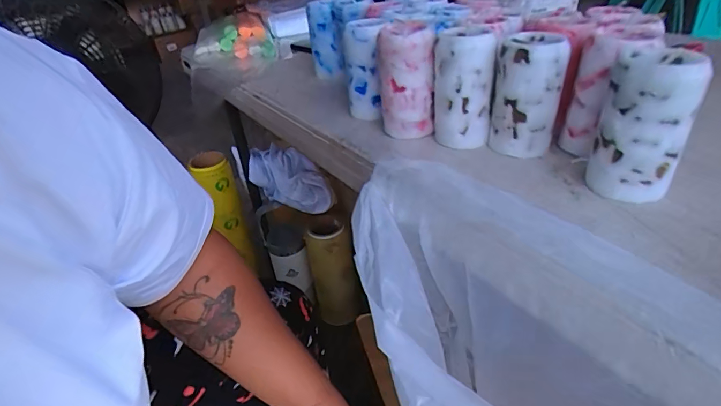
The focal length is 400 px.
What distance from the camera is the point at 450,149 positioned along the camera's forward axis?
1.214ft

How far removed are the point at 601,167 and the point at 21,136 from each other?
1.082ft

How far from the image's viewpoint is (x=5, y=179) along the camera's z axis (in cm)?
15.7

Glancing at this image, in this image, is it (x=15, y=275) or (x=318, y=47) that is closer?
(x=15, y=275)

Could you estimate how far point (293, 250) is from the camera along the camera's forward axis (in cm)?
103.3

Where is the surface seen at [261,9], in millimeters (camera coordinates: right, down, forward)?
(-203, -394, 826)

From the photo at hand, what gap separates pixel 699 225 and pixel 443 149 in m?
0.19

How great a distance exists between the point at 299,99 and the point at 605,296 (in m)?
0.42

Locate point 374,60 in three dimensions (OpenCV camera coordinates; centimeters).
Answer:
(1.4, -14.1, 40.1)

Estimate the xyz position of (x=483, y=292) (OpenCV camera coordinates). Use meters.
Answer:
(0.092, 0.066, 0.300)

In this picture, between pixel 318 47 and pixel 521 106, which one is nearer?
pixel 521 106

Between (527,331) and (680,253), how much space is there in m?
0.10

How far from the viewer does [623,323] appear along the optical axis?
0.21 meters

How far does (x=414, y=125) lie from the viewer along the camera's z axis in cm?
38.4

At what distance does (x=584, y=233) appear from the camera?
0.26 meters

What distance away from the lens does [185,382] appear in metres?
0.44

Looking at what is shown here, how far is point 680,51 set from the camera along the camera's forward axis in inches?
9.95

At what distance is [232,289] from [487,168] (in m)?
0.25

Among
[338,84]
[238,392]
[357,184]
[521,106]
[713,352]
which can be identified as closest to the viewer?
[713,352]

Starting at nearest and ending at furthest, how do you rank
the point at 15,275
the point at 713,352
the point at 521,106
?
the point at 15,275
the point at 713,352
the point at 521,106

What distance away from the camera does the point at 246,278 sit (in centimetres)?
38.3

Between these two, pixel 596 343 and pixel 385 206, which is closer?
pixel 596 343

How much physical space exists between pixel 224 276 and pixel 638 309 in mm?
311
